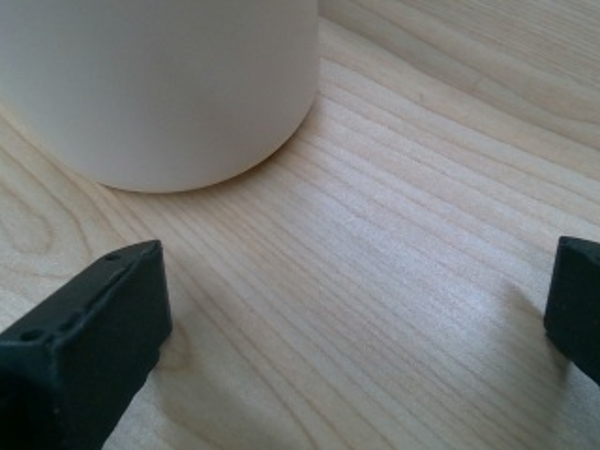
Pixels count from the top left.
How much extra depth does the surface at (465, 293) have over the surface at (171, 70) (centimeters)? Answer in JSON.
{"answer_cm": 2.9}
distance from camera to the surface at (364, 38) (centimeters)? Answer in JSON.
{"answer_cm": 14.3}
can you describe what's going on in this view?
two dark gripper fingers are open over a light wood-grain surface. a smooth, pale object with a rounded base sits at the upper left, and only its lower part is in view. nothing is between the fingers.
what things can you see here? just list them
a pale rounded object, a wood-grain surface, two dark gripper fingers
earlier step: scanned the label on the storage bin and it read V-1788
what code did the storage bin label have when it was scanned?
V-1788
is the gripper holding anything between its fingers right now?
no, it's empty
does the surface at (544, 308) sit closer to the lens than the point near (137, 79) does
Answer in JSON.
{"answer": false}
